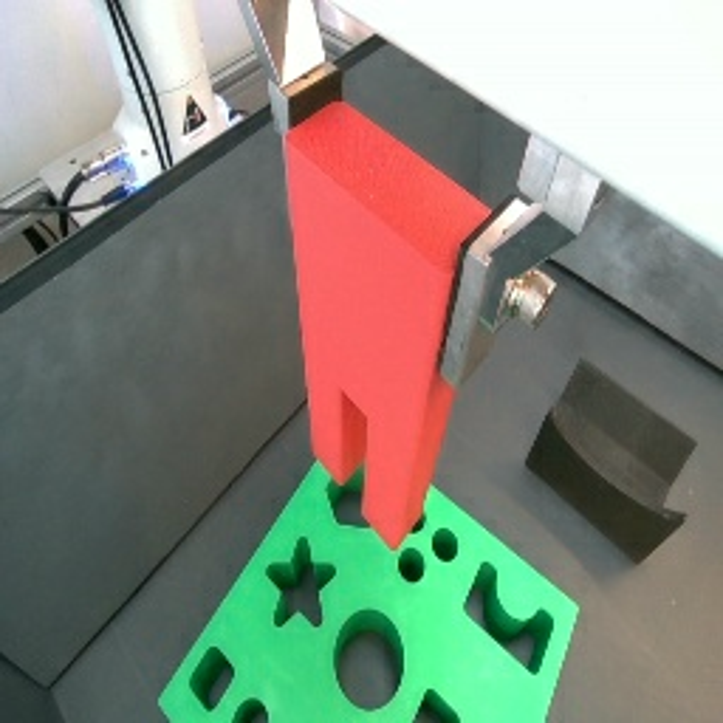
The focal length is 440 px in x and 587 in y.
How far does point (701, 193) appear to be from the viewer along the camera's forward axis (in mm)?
63

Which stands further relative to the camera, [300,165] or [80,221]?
[80,221]

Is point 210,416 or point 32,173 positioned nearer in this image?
point 210,416

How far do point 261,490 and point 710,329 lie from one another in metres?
0.521

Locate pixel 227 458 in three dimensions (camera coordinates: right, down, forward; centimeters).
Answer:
(-12.6, 7.1, 44.5)

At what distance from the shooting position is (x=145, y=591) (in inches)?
15.91

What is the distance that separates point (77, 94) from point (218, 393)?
574 mm

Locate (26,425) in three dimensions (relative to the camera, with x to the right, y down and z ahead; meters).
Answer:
(-0.265, 0.037, 0.355)

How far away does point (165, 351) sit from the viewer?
41.3 centimetres

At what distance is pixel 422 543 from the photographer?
0.370 m

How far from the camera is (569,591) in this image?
397 millimetres

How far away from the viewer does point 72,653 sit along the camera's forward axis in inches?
14.65

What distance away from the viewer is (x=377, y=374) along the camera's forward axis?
6.50 inches

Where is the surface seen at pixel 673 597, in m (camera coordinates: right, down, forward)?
(0.288, 0.157, 0.393)

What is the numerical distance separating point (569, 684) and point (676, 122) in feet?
1.311

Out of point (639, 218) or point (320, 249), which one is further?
point (639, 218)

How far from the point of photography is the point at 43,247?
684 mm

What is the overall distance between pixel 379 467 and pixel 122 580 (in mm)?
313

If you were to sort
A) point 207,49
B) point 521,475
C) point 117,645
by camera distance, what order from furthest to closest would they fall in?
1. point 207,49
2. point 521,475
3. point 117,645

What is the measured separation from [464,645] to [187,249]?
1.164 feet

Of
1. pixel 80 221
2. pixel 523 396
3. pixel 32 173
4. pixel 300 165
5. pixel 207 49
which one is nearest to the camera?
pixel 300 165

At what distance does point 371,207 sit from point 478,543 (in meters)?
0.302

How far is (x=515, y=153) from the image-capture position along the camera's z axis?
1.992 feet
